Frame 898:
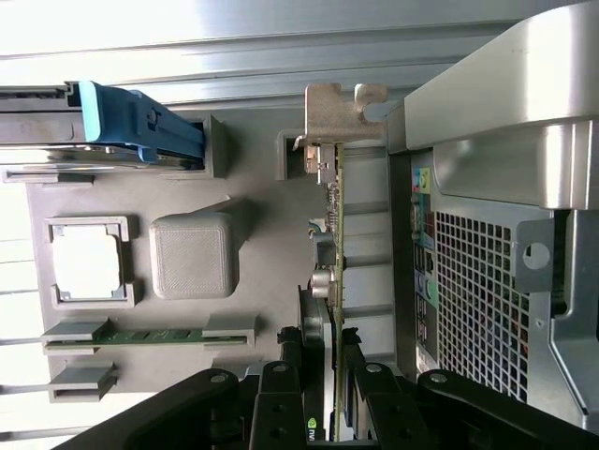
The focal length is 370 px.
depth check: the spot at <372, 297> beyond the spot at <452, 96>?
yes
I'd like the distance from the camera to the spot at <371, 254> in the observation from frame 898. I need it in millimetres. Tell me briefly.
It's roughly 277 mm from the lens.
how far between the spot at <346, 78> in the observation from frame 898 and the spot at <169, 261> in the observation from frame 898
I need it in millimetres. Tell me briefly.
I'd say 194 mm.
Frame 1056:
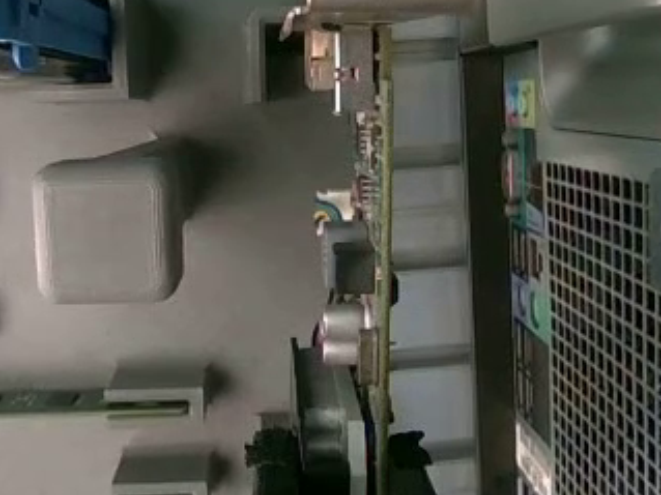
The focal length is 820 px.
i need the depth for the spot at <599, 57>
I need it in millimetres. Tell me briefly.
Estimated at 211 mm.
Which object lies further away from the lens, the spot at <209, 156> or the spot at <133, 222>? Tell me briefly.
The spot at <209, 156> is more distant.
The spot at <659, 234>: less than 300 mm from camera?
yes
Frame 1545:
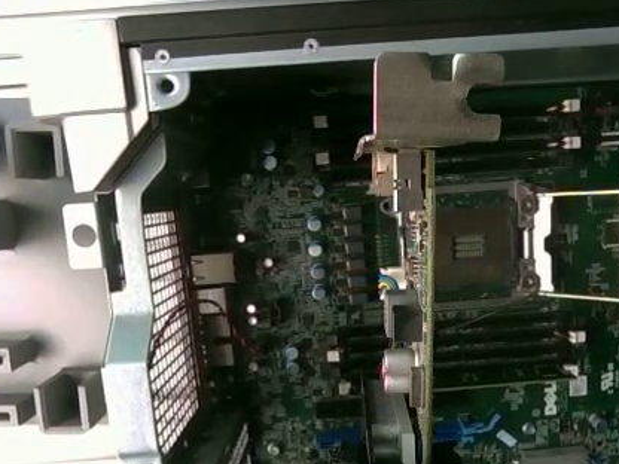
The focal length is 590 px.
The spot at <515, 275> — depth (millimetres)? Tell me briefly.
The camera is 348 mm from the spot at <515, 275>.
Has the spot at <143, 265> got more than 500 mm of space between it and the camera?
no
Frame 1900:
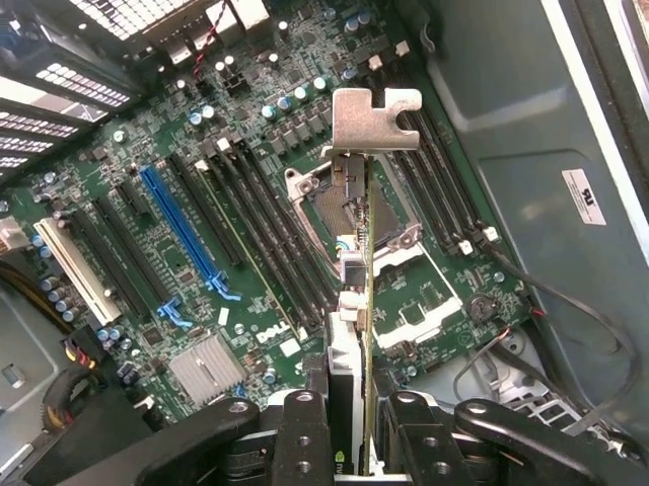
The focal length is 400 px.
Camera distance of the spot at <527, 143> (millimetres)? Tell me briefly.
Maybe 215 mm.
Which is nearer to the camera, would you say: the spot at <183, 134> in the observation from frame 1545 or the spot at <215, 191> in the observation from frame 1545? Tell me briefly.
the spot at <183, 134> in the observation from frame 1545
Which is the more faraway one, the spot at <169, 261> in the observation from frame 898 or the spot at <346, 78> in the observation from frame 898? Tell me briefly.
The spot at <346, 78> in the observation from frame 898, by depth.
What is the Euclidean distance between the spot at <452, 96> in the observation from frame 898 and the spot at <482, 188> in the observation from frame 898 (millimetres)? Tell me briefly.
Around 43 mm, point to point.
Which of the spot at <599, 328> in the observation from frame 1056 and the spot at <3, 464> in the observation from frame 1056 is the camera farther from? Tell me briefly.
The more distant is the spot at <3, 464> in the observation from frame 1056.
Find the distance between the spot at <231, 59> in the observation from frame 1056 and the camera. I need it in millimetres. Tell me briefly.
That's 295 mm.
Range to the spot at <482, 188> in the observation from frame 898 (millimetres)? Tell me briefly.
162 mm.
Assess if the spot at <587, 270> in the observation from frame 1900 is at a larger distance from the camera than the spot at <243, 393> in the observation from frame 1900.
no
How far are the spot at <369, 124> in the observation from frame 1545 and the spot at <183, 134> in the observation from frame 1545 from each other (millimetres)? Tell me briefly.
~131 mm
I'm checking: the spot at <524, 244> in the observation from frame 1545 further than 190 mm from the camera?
yes
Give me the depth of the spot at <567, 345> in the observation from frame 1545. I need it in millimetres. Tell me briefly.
342 mm or so.
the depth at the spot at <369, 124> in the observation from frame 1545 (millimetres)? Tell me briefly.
About 347 mm.
